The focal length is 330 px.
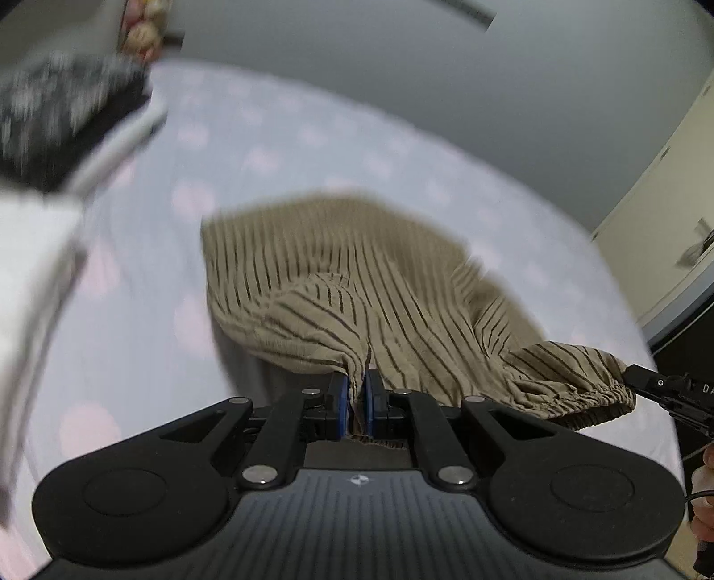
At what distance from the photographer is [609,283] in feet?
2.93

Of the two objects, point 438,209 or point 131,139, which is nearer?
point 131,139

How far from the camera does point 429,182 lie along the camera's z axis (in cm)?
70.3

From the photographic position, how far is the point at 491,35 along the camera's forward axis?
3.851 feet

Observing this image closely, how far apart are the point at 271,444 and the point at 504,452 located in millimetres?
54

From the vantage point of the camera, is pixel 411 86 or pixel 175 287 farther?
pixel 411 86

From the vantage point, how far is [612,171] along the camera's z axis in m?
1.61

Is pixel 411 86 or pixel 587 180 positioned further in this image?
pixel 587 180

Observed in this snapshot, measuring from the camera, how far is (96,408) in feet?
0.68

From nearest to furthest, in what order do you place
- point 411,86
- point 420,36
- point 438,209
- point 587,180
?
point 438,209 → point 420,36 → point 411,86 → point 587,180

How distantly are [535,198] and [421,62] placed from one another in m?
0.93

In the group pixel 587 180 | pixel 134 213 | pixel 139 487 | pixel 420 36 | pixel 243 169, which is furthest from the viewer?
pixel 587 180

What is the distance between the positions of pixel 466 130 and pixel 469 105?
0.483 feet

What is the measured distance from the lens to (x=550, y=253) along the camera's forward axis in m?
0.77

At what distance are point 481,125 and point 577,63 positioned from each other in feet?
2.39

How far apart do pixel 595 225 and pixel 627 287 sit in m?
0.56

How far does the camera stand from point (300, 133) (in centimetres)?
62.1

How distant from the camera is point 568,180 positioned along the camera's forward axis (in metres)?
1.72

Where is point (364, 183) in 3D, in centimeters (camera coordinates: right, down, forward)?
(1.0, -20.7, 58.4)

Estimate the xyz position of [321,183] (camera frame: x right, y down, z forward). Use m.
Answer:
(-0.063, -0.188, 0.529)

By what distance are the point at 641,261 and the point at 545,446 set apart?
92.03 inches

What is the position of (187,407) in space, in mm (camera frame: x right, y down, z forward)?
(-149, 96, 250)

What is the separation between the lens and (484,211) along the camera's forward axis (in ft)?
2.40
